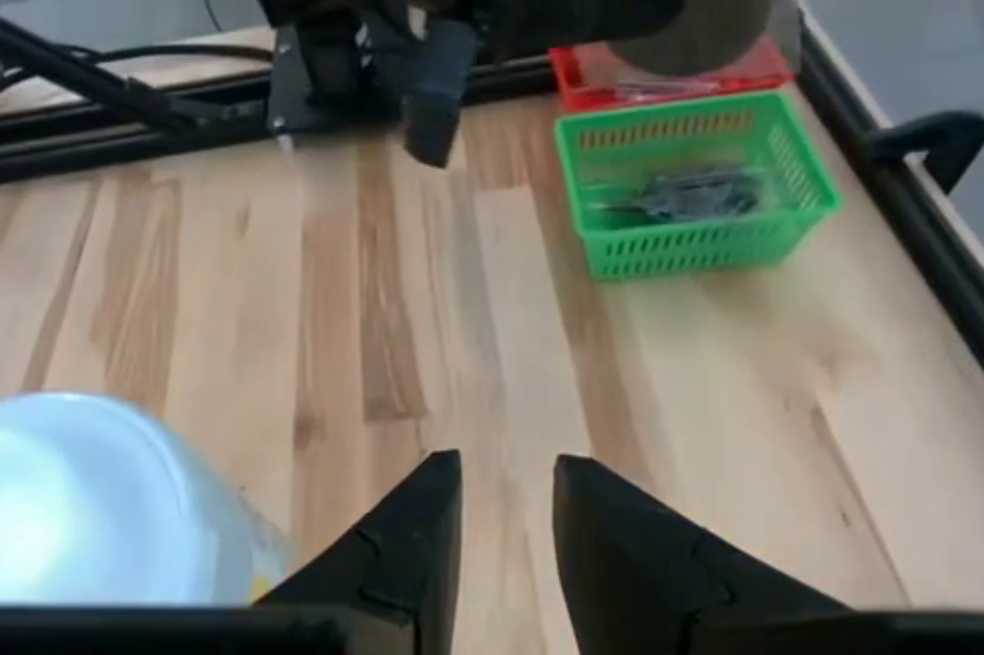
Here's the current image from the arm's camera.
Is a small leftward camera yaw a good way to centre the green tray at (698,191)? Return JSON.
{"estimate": "no"}
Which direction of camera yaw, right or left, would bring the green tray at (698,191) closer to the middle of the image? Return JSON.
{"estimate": "right"}
